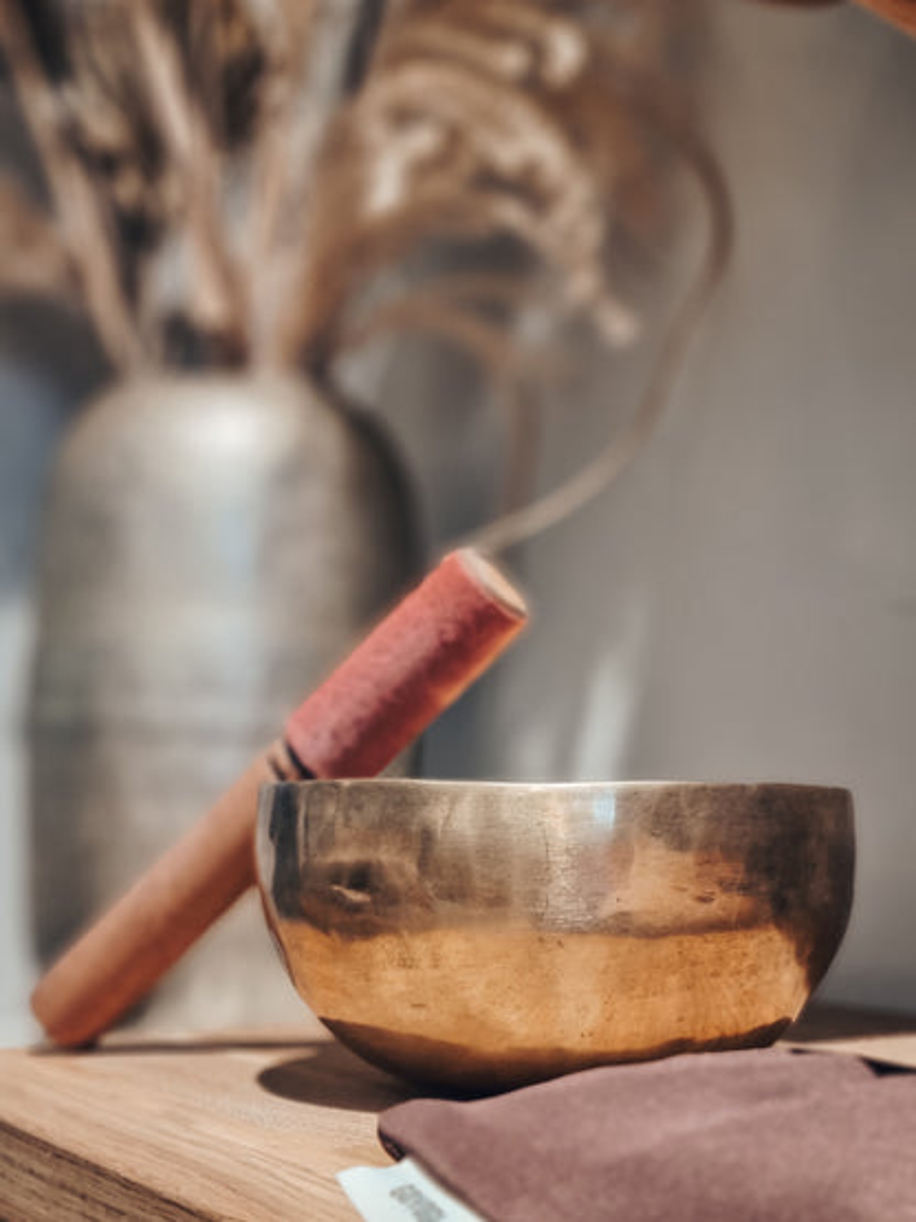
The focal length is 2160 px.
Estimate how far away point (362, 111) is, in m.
0.859
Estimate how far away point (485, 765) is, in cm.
94.2
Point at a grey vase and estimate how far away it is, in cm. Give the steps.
Position in the image: (192, 637)
Opposite edges: (144, 1020), (254, 382)
Size in pixels = √((254 − 144)² + (1020 − 382)²) = 647 px
Actual size ≈ 24.9 cm
Distance from the camera = focal length × actual size / size in pixels = 2160 × 24.9 / 647 = 83.1 cm
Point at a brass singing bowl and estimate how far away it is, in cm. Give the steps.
Position in the image: (553, 917)
Opposite edges: (271, 921), (848, 912)
Size in pixels = √((848 − 271)² + (921 − 912)²) = 577 px
Actual size ≈ 13.3 cm
Distance from the camera = focal length × actual size / size in pixels = 2160 × 13.3 / 577 = 49.8 cm
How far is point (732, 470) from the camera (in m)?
0.834
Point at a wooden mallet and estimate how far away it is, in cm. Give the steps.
Position in the image: (304, 751)
Opposite edges: (45, 1029), (498, 575)
Size in pixels = √((498 − 45)² + (1029 − 575)²) = 641 px
Actual size ≈ 16.8 cm
Distance from the camera = focal length × actual size / size in pixels = 2160 × 16.8 / 641 = 56.6 cm
